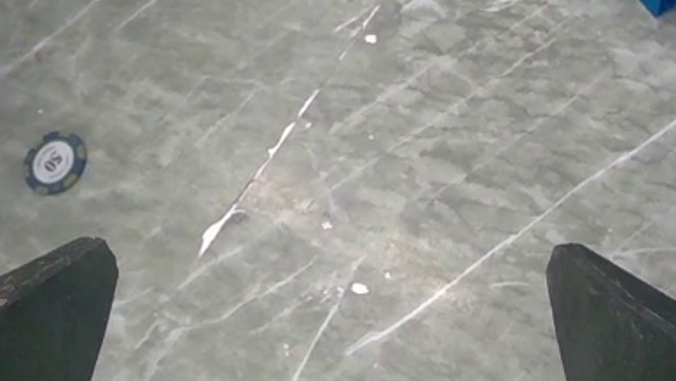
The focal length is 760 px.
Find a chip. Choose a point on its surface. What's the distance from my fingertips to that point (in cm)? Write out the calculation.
Where the fingertips would meet: pixel (325, 256), depth ≈ 14.9 cm
Chip: pixel (55, 163), depth ≈ 44.5 cm
Forward = object depth − fingertip depth = 44.5 − 14.9 = 29.6 cm
Right of the fingertips ≈ -17.1 cm
Down from the fingertips ≈ -1.7 cm
Total distance = √(forward² + right² + down²) = √(29.6² + (-17.1)² + (-1.7)²) = 34.2 cm
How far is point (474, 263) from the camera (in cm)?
36.9
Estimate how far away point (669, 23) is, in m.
0.393
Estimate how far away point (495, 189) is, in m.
0.381
